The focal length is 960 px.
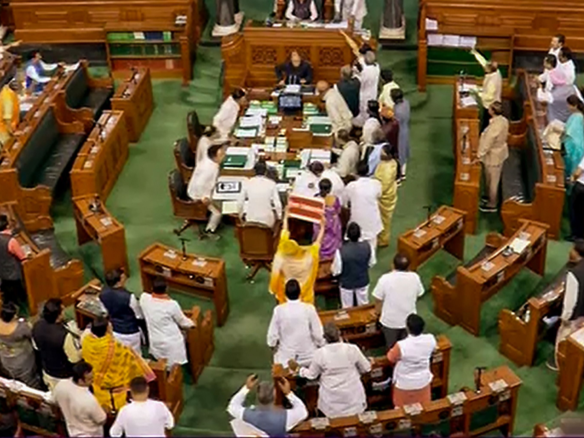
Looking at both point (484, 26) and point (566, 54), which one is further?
point (484, 26)

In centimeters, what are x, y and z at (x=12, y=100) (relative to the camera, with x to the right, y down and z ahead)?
(-354, -150, 1219)

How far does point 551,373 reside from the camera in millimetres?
9272

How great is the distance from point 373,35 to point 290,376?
9459mm

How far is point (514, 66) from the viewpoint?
15036 mm

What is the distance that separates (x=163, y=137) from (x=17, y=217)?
328 centimetres

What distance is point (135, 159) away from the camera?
13312 millimetres

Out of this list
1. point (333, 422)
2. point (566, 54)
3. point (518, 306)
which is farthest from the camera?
point (566, 54)

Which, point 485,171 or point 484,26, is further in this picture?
point 484,26

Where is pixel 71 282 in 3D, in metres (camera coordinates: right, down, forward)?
(-2.37, 0.68, 10.36)

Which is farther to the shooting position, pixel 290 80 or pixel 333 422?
pixel 290 80

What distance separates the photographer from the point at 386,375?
327 inches

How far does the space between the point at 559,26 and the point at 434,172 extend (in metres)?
3.81

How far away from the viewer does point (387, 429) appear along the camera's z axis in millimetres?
7704

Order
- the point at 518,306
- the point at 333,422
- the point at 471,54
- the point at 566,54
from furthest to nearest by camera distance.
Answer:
the point at 471,54
the point at 566,54
the point at 518,306
the point at 333,422

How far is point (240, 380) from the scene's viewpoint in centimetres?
944

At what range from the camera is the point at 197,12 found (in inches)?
637

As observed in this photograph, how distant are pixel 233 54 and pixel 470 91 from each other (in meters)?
3.59

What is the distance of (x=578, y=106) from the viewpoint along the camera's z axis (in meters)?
11.4

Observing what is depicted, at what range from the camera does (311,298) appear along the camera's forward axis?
9.23 metres

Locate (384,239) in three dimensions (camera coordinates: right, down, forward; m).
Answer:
(1.08, 0.25, 11.26)

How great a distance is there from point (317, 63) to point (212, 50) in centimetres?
255

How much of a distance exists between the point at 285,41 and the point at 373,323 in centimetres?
629
